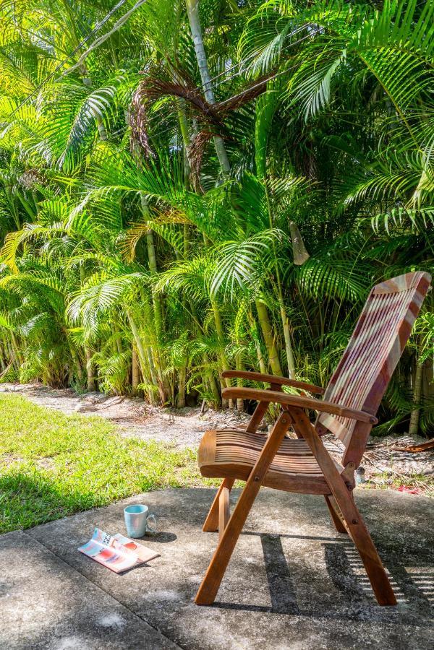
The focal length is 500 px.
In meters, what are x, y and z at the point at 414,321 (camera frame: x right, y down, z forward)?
(0.73, -0.01, 1.85)

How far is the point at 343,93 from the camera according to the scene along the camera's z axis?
3574 millimetres

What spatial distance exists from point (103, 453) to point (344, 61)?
10.0ft

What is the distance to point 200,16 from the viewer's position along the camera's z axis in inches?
170

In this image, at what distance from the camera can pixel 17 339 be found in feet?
28.0

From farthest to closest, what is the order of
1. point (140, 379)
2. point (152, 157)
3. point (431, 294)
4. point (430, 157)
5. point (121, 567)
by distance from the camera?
point (140, 379), point (152, 157), point (431, 294), point (430, 157), point (121, 567)

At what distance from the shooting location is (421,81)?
308 cm

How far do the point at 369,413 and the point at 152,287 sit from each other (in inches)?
133

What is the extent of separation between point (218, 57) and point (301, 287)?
249 centimetres

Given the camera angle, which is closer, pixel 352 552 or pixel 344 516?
pixel 344 516

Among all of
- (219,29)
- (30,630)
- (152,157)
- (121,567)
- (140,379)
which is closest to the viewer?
(30,630)

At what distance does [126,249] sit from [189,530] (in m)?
3.20

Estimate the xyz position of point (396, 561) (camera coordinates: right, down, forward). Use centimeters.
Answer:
(72, 95, 202)

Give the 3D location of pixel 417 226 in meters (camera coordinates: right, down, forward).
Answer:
(1.24, -0.61, 3.09)

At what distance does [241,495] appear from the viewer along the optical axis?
172 centimetres

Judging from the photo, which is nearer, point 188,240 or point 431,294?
point 431,294

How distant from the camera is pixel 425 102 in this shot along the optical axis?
3170 millimetres

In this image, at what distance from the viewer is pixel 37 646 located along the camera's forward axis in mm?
1492

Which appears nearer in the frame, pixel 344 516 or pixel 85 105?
pixel 344 516

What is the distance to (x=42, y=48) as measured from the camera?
5.93 metres

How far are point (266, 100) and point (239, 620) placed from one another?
3.01 meters

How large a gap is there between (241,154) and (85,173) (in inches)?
71.5

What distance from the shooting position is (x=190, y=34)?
442 cm
